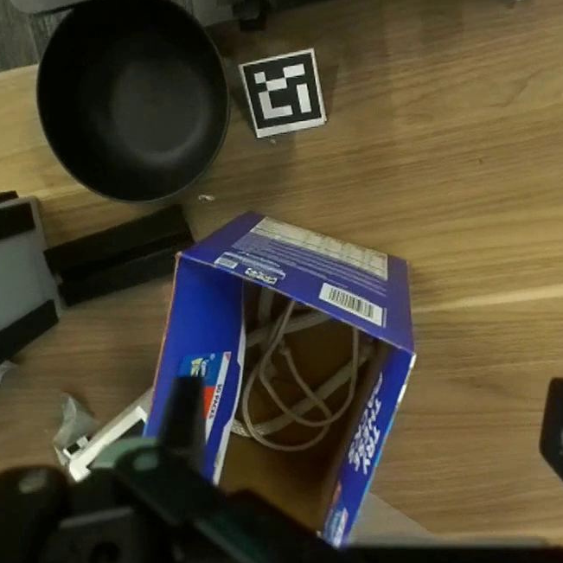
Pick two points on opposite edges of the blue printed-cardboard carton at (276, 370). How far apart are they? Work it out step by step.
True span ≈ 16.5 cm
Edges: (166, 332), (395, 411)
Span in the image = √((395 − 166)² + (411 − 332)²) = 242 px
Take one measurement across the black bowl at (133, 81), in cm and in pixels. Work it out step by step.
True span ≈ 16.7 cm
Edges: (37, 99), (227, 99)
Span in the image = 227 − 37 = 190 px
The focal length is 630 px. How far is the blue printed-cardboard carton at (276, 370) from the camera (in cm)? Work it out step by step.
Distance = focal length × true span ÷ span in the image = 630 × 16.5 ÷ 242 = 43.0 cm
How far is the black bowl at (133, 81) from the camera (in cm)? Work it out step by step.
Distance = focal length × true span ÷ span in the image = 630 × 16.7 ÷ 190 = 55.4 cm
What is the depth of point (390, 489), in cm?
70.0
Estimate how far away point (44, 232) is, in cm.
66.3
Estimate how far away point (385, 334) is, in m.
0.406
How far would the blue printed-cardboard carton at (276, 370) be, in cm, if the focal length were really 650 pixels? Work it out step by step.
Distance = focal length × true span ÷ span in the image = 650 × 16.5 ÷ 242 = 44.3 cm
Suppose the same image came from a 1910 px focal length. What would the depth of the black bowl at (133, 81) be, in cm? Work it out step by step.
Distance = focal length × true span ÷ span in the image = 1910 × 16.7 ÷ 190 = 167.9 cm
